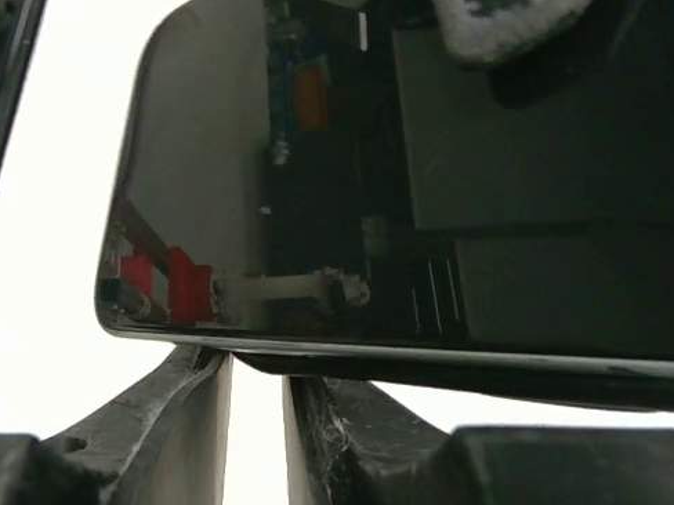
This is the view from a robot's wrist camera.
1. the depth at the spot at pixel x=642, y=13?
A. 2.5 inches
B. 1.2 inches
A
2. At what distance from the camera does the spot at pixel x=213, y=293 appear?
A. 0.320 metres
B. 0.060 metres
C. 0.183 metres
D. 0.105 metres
D
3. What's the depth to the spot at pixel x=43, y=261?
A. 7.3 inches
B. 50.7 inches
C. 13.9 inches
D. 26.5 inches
C
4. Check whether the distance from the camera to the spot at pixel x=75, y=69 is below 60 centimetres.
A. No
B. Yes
B
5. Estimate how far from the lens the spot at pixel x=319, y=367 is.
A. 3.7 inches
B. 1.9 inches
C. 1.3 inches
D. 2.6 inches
A
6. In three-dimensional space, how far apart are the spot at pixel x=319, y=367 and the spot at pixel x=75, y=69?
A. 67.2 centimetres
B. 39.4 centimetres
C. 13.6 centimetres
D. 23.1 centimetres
B
